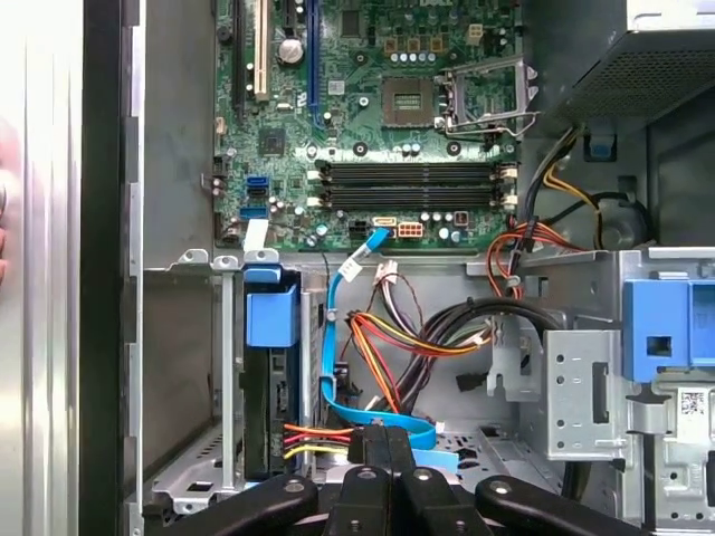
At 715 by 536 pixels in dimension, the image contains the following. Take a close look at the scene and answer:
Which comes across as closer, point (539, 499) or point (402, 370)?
point (539, 499)

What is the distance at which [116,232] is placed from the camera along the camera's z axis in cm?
20.6

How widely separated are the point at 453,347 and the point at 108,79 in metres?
0.247

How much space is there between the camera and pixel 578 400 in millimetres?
205

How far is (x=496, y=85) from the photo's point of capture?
355 mm

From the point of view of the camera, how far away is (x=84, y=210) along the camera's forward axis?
0.205 m

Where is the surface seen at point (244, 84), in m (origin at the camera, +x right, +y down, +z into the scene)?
(-0.093, -0.156, 0.360)

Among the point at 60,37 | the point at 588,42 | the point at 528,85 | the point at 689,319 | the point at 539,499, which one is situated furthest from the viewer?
the point at 60,37

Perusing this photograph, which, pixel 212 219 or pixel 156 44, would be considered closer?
pixel 156 44

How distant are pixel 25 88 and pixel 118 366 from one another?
0.335m

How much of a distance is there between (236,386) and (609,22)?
268 millimetres

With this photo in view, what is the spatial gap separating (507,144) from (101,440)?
33.6cm

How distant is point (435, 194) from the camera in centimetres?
34.9

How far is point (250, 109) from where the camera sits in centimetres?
36.2

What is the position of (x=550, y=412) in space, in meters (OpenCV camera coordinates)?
(0.090, 0.065, 0.206)

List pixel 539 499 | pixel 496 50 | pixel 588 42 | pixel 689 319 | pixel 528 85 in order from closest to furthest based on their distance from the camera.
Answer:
1. pixel 539 499
2. pixel 689 319
3. pixel 588 42
4. pixel 528 85
5. pixel 496 50

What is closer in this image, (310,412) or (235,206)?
(310,412)

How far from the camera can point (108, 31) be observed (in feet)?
0.675

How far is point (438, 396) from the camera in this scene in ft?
1.209

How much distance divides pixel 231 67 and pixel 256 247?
0.172 m

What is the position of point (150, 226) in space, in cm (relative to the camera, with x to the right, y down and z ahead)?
(-12.6, -2.9, 26.7)

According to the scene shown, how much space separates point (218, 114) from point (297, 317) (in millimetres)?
224

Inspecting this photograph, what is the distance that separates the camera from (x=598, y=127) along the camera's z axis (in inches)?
13.49
